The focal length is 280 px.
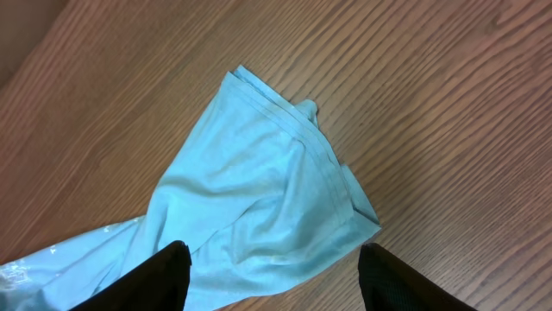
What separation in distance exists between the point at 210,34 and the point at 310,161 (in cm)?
18.0

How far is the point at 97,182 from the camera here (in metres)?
0.344

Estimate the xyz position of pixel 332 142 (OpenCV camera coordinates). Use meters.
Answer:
(0.060, -0.013, 0.288)

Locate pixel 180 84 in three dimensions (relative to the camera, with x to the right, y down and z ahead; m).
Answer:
(-0.107, -0.080, 0.320)

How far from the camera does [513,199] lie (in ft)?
0.840

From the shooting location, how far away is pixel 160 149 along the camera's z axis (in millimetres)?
326

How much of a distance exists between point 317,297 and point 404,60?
256mm

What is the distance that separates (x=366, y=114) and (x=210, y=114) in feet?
0.547

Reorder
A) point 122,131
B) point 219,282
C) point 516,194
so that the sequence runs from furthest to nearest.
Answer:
point 122,131
point 219,282
point 516,194

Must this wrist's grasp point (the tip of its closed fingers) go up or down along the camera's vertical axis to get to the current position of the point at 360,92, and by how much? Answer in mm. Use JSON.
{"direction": "up", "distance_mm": 98}

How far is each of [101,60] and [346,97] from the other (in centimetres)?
29.7

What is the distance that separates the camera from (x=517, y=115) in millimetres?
254

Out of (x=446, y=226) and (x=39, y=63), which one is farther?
(x=39, y=63)

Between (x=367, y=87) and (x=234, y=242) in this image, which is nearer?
(x=367, y=87)

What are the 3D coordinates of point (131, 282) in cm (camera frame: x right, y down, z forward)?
(-3.3, 3.0, 6.4)

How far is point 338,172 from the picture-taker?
284 millimetres

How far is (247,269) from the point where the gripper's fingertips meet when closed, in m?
0.224

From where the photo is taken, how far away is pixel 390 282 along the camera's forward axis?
2.80 inches

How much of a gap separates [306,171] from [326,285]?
4.76 inches

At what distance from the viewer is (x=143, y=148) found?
13.02 inches

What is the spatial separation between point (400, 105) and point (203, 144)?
211mm

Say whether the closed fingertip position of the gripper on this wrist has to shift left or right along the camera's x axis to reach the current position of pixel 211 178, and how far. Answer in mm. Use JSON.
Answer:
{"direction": "left", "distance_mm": 69}

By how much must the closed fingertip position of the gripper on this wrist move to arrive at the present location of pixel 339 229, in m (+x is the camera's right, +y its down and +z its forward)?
(0.067, 0.041, 0.189)

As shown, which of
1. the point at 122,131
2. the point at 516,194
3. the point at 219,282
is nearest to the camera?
the point at 516,194

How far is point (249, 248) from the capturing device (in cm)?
30.0

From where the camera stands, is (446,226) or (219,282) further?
(219,282)

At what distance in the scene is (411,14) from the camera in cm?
27.0
